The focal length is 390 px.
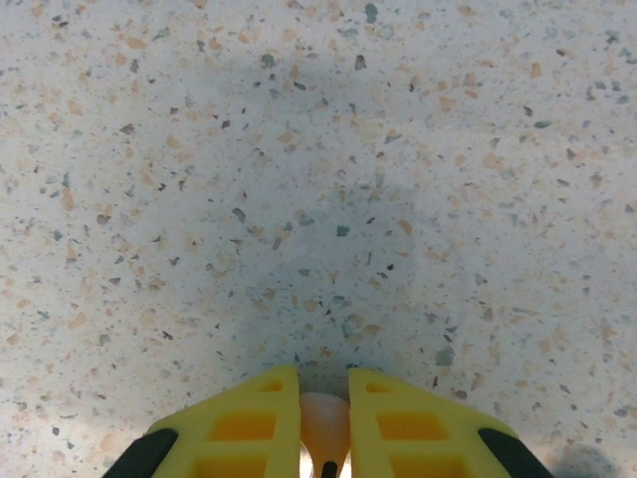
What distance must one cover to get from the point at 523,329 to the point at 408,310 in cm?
2.7

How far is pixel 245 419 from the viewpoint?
7.1cm

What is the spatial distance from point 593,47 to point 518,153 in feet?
0.095

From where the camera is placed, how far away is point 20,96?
100 mm

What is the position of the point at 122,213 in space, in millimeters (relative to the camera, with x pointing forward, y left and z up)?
(99, 50, 8)

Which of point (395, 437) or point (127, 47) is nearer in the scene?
point (395, 437)

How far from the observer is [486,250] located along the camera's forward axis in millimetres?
92

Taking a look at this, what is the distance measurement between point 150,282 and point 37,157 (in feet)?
0.145

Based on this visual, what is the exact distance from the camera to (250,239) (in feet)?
0.316

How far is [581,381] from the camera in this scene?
91mm

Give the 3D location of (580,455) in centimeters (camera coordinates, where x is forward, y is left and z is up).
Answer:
(9.2, -6.2, -5.1)

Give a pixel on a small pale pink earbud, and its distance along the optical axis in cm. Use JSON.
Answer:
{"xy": [323, 423], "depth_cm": 9.0}

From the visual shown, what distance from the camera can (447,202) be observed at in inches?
3.63

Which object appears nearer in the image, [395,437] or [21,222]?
[395,437]

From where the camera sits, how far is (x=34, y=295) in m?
0.102

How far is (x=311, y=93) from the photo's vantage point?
94 mm

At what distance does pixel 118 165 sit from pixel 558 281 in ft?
0.365
